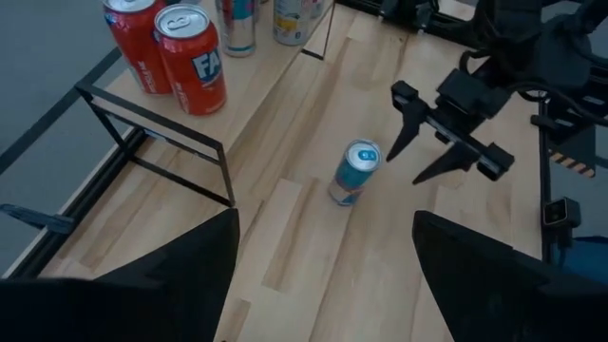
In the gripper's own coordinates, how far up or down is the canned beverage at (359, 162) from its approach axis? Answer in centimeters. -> down: 7.2 centimeters
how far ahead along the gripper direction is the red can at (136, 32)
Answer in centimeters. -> 25.9 centimeters
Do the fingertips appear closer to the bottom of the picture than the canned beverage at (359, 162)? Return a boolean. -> true
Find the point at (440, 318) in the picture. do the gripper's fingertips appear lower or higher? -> higher
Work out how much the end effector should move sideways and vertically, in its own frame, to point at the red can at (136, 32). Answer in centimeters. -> left: 19.2 centimeters, up: 8.6 centimeters
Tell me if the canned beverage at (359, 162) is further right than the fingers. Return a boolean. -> true
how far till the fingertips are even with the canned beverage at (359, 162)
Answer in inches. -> 11.8 inches
